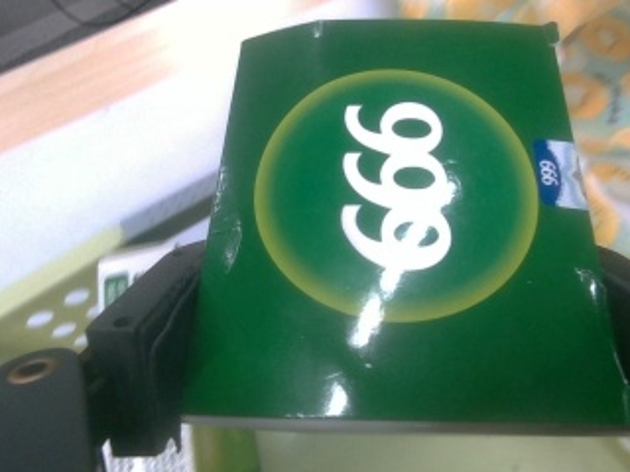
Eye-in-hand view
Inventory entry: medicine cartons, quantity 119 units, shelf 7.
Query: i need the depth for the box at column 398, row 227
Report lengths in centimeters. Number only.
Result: 7.2
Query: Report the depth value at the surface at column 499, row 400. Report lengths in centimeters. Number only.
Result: 6.1
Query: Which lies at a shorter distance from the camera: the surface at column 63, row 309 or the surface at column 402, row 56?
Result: surface at column 402, row 56
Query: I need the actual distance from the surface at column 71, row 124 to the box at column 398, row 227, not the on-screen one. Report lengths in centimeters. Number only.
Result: 30.8
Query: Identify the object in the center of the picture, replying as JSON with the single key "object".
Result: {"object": "green box"}
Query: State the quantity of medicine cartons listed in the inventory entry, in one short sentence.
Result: The listed quantity is 119 units.
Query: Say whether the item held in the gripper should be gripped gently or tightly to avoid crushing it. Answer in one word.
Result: Gently
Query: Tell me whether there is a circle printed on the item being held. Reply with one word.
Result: Yes
